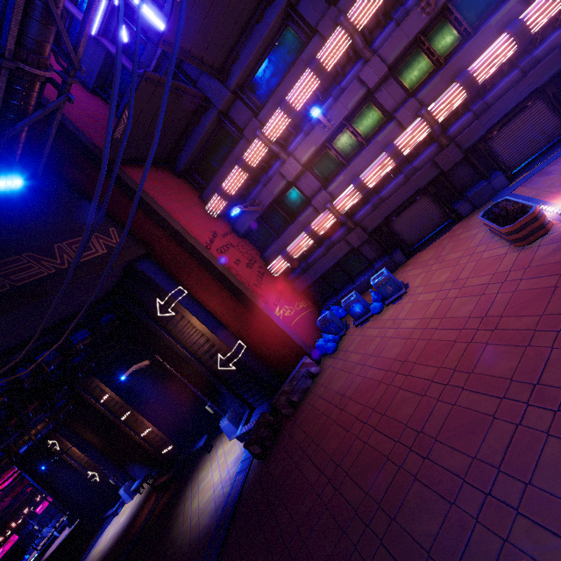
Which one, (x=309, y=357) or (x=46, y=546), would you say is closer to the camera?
(x=309, y=357)

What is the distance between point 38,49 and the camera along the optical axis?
8102 mm

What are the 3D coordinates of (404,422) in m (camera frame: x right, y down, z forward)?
(3.07, 3.53, 6.95)

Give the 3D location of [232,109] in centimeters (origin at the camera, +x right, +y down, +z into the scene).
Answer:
(-233, -837, 1370)

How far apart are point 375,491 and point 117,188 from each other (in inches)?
551

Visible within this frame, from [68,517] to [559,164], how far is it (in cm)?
4838

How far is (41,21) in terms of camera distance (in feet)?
25.2

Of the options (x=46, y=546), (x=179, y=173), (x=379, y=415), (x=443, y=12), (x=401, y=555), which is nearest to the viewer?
(x=401, y=555)

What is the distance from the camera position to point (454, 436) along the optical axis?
226 inches

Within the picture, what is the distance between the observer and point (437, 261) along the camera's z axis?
11.7 metres

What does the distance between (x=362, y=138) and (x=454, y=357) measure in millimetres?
10236

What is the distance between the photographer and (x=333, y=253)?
1488 cm

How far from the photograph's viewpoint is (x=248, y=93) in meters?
13.4

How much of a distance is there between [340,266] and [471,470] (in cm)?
1130

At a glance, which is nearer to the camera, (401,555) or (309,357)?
(401,555)

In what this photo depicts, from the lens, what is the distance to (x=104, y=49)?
13703mm

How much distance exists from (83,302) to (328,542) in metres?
11.7

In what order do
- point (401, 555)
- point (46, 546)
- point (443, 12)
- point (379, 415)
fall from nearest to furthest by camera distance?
point (401, 555) < point (379, 415) < point (443, 12) < point (46, 546)

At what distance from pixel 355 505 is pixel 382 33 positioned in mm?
15813

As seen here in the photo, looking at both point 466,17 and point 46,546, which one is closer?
point 466,17

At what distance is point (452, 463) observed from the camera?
5.40 meters

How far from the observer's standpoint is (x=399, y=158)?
11922mm

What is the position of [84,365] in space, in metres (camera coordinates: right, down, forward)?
(-8.99, 3.92, 12.88)
